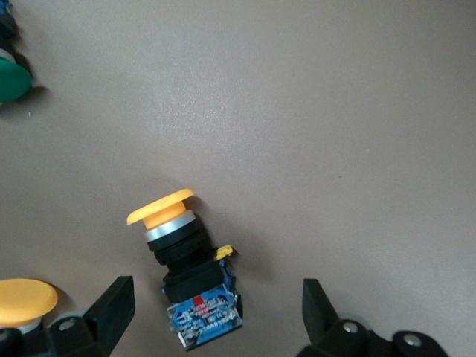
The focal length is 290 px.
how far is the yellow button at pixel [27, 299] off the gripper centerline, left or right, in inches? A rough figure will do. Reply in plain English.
I need to move sideways to line up with the yellow button at pixel [27, 299], and the move is 4 inches left.
